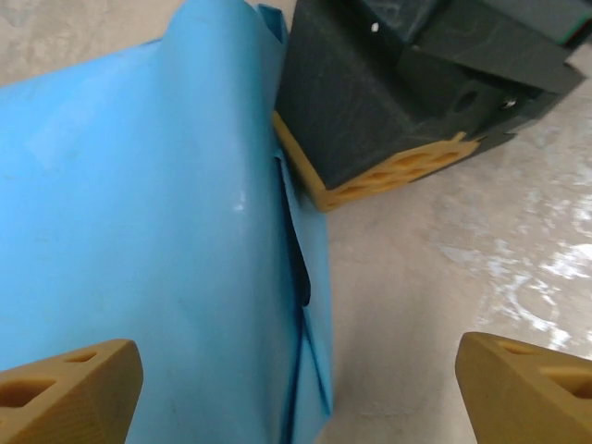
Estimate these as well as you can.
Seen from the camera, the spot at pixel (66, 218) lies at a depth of 13.3 centimetres.
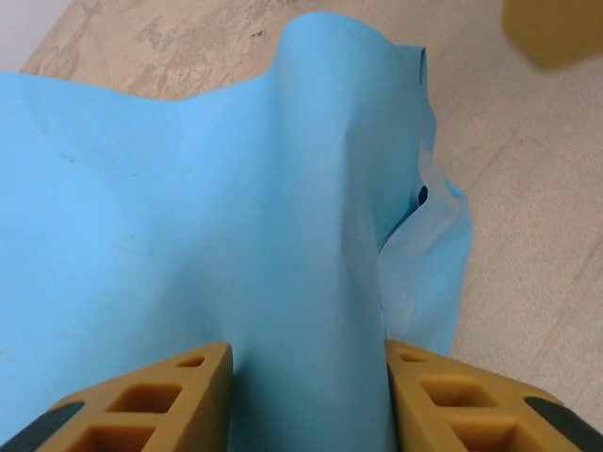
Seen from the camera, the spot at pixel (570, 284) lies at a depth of 12.9 centimetres.
